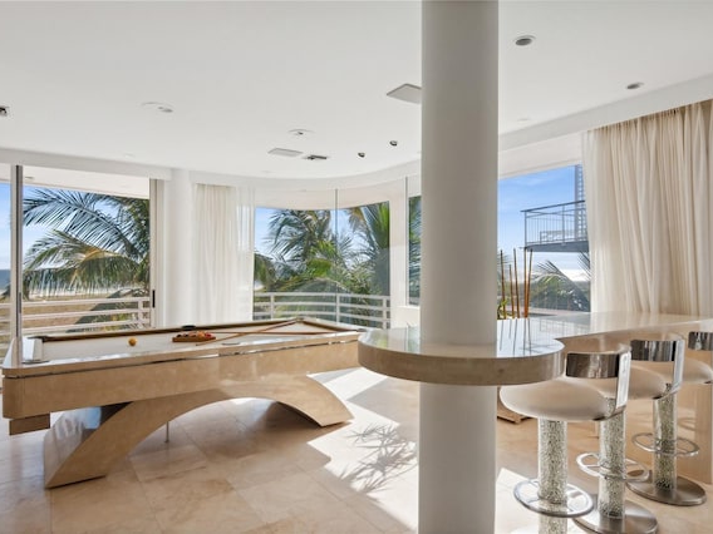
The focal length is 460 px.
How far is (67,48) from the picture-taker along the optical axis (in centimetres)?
274

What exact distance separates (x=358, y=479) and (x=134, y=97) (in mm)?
3169

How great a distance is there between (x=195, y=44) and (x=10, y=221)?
388cm

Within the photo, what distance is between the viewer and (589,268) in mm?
4281

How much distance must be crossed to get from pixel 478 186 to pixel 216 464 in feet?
8.69

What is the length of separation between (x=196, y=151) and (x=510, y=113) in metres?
3.32

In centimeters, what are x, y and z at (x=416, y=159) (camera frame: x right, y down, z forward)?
(72, -129, 558)

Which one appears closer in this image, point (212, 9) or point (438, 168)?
point (438, 168)

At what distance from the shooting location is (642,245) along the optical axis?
3413 mm

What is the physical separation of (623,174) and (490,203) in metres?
2.55

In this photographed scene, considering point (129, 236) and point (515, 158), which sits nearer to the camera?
point (515, 158)

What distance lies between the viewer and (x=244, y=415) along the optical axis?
421cm

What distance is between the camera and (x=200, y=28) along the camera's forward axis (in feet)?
8.24

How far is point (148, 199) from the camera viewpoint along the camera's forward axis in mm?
6566

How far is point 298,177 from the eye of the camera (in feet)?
21.9

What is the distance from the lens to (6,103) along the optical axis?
3635 mm

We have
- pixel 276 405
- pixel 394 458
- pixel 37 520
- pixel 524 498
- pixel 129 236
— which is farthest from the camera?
pixel 129 236

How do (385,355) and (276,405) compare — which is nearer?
(385,355)

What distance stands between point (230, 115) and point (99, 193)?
367 centimetres

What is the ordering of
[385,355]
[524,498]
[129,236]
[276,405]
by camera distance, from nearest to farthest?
[385,355] < [524,498] < [276,405] < [129,236]

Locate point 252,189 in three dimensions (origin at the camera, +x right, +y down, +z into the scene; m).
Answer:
(-1.51, -1.13, 6.83)

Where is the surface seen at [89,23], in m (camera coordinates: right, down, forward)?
(-1.40, -1.28, 2.46)

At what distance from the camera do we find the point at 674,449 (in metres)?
2.72
